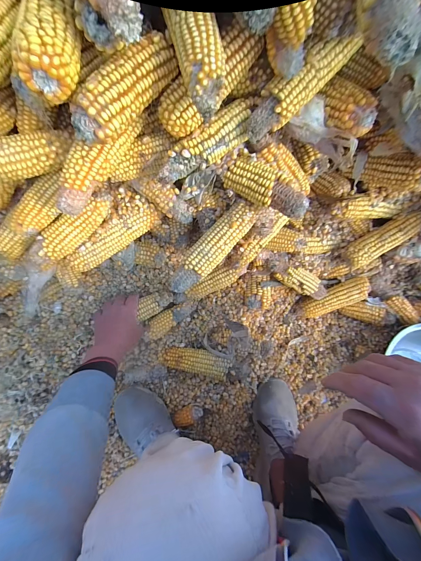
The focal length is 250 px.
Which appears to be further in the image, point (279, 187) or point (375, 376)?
point (279, 187)

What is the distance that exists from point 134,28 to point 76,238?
0.911ft

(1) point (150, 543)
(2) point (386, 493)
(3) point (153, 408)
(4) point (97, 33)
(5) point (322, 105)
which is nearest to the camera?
(1) point (150, 543)

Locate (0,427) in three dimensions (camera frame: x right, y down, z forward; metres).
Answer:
(-0.425, 0.298, 0.504)

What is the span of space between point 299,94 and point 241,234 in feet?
0.614

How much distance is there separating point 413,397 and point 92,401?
1.142ft

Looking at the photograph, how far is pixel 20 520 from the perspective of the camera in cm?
21.4

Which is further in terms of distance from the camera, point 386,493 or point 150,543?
point 386,493

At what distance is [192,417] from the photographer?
0.493 meters

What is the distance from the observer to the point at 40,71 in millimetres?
215

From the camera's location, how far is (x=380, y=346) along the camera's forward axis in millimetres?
598

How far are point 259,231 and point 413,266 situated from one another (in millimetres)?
463

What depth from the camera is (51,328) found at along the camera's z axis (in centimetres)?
54.4

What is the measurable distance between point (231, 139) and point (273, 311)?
0.375 m

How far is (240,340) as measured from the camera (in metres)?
0.469

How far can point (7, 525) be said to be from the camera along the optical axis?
0.698 ft

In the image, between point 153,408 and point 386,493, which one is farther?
point 153,408

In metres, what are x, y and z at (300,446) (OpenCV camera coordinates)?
(0.158, 0.291, 0.437)

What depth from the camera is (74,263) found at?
423 mm

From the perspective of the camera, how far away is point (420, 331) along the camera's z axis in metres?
0.595

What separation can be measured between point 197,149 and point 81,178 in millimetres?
147

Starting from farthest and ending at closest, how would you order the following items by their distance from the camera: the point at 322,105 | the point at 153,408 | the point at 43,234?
the point at 153,408 → the point at 43,234 → the point at 322,105

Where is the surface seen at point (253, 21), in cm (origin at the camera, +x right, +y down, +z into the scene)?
(3.8, -23.1, 22.3)
